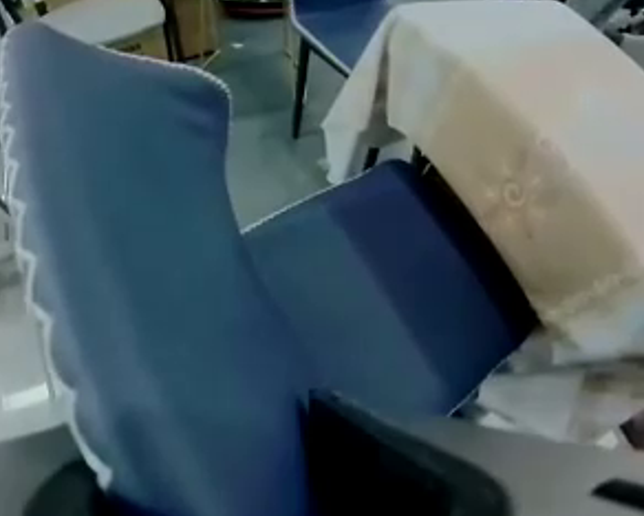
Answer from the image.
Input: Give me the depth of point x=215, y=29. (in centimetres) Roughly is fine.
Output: 120 centimetres
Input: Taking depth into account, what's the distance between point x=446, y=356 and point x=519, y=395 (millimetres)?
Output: 210 millimetres
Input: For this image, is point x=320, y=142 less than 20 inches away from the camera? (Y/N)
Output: N
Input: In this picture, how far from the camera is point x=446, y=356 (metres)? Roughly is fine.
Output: 0.47 metres
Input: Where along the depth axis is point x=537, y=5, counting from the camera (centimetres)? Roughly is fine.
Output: 58 centimetres
